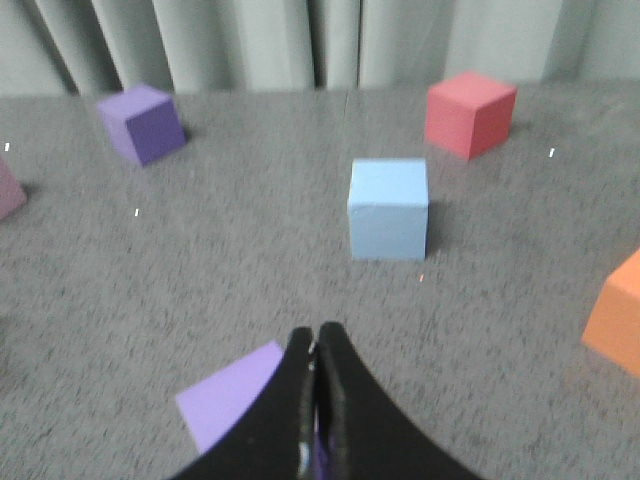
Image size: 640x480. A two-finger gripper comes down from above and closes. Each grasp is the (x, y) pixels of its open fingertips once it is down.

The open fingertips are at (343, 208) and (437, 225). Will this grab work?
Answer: Yes

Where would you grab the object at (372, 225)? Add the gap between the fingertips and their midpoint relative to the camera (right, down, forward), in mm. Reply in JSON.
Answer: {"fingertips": [[339, 210], [439, 212]], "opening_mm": 82, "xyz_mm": [60, -14, 409]}

